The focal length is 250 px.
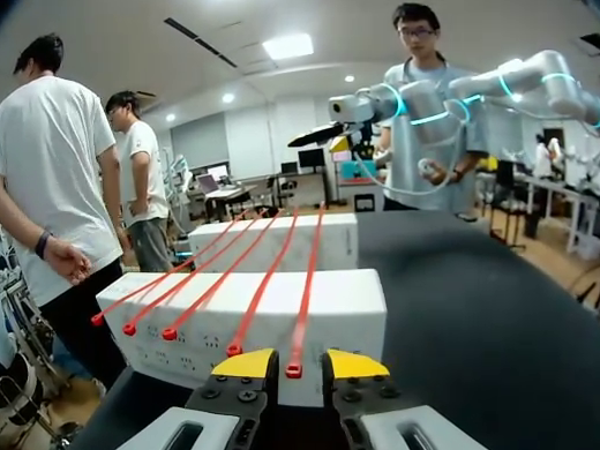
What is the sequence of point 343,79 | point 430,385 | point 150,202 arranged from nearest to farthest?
point 430,385 → point 150,202 → point 343,79

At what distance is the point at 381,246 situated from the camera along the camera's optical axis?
1.775 feet

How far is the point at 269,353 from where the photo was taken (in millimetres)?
103

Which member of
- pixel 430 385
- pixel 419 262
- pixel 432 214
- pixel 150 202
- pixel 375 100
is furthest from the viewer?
pixel 150 202

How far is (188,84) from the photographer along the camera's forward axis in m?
3.185

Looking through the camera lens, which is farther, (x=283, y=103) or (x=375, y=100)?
(x=283, y=103)

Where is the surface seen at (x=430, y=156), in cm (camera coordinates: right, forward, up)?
(49.2, 80.8, 27.0)

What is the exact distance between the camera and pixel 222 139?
5277mm

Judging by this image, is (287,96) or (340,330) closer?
(340,330)

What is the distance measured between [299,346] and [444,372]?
175 millimetres

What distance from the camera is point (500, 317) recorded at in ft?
0.752

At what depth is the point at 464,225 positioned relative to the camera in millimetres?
615

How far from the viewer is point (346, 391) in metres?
0.073

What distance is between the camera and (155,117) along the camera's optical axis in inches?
162.20

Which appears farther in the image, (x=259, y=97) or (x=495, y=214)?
(x=259, y=97)

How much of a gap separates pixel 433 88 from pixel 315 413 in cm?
64.6

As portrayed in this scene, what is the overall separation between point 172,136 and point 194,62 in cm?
340.6

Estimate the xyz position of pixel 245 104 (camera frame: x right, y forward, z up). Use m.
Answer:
(-1.216, 4.909, 2.715)

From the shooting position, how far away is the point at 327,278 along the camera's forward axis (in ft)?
0.608

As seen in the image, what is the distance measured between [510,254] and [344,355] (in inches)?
21.11

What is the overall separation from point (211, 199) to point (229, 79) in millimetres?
2434

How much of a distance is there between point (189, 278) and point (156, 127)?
617.2cm

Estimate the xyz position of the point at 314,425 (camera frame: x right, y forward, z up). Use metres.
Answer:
(0.012, 0.153, -0.166)
